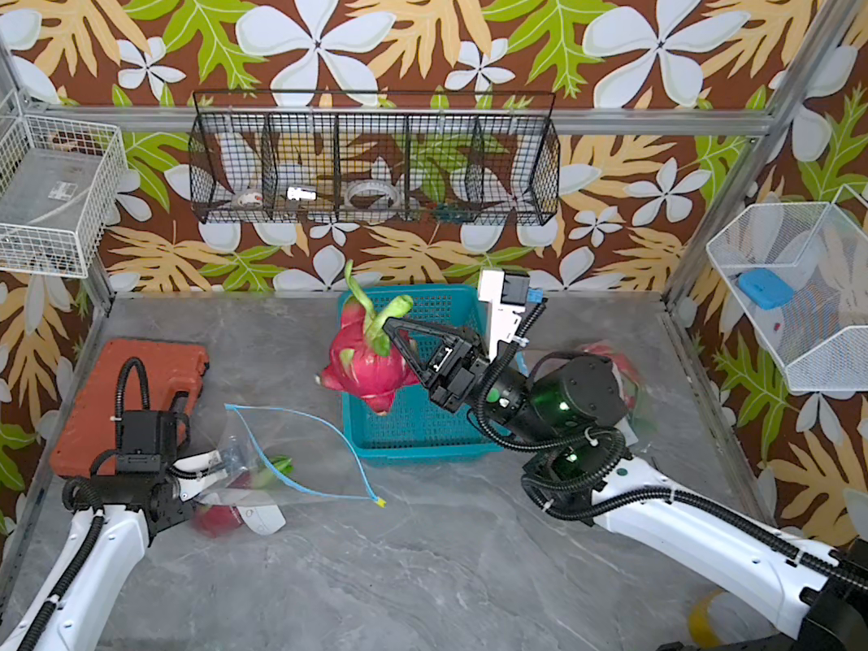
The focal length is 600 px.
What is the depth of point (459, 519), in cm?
92.6
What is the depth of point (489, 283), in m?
0.573
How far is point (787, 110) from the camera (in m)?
0.914
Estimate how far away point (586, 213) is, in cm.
110.8
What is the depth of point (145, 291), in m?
1.267
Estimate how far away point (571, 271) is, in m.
1.220
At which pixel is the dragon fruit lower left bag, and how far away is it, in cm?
(220, 519), 82.5 cm
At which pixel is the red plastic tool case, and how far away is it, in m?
(170, 371), 1.035 m
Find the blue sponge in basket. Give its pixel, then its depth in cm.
(761, 284), 87.5 cm
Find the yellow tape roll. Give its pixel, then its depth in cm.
(705, 631), 78.5 cm
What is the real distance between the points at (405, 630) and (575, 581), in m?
0.260
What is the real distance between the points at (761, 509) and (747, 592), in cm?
62.7
